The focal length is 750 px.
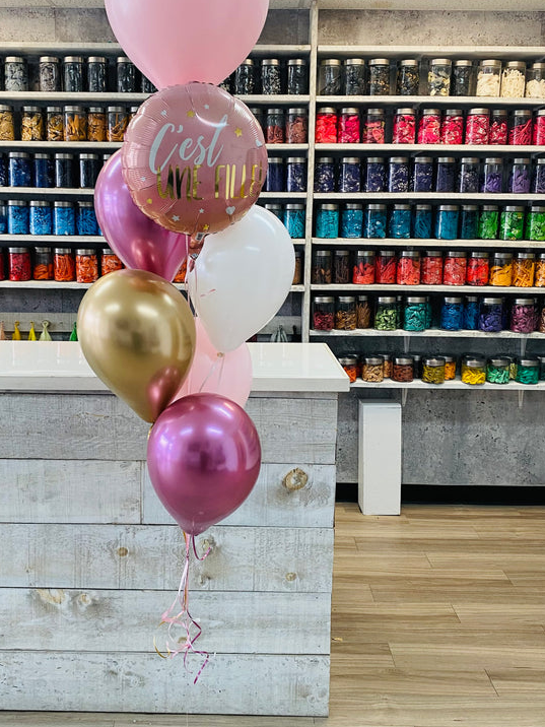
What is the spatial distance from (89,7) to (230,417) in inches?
116

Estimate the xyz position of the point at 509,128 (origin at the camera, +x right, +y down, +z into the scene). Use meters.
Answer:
(1.17, -1.16, 3.68)

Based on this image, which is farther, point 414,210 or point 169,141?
point 414,210

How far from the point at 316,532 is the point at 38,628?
2.76ft

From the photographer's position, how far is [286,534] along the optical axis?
7.03 feet

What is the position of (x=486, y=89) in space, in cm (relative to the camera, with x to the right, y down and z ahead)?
(101, -129, 351)

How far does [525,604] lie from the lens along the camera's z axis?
3.00 metres

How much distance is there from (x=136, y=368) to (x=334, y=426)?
2.85ft

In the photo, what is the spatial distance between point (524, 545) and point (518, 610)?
660mm

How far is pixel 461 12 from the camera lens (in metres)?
3.65

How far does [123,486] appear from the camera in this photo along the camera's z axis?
2.12m

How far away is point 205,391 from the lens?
63.4 inches

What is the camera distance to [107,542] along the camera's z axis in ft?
7.01

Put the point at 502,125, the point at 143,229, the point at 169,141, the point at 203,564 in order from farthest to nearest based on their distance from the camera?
the point at 502,125, the point at 203,564, the point at 143,229, the point at 169,141

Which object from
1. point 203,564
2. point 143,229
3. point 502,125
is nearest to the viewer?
point 143,229

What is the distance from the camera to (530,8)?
11.7 ft

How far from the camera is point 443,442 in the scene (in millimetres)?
4067

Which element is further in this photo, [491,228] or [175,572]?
[491,228]

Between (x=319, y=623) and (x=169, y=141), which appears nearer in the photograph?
(x=169, y=141)

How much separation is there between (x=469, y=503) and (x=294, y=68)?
2.42 m

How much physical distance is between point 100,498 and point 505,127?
8.55 ft

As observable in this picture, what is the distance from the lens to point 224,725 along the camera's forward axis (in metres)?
2.18

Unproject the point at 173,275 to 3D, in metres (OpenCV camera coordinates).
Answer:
(-0.22, -0.19, 1.60)
